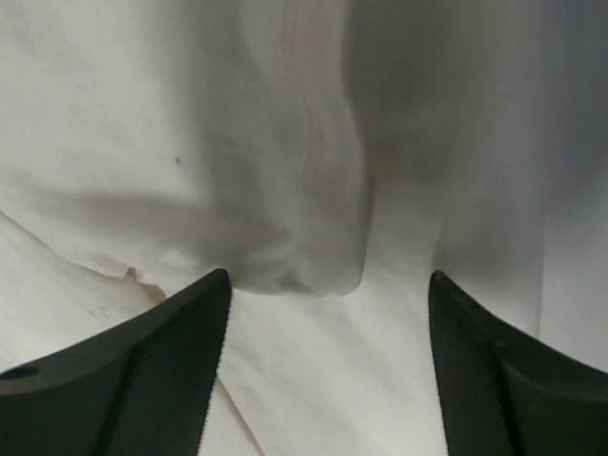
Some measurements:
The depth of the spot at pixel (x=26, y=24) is 13.6cm.
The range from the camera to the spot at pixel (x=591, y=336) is 16.1cm.
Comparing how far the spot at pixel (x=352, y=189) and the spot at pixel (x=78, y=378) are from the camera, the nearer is the spot at pixel (x=78, y=378).
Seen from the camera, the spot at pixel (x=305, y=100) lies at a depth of 12.9cm.
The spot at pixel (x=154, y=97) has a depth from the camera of 13.9cm.
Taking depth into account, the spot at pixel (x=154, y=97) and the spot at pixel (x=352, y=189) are 5.8cm apart.
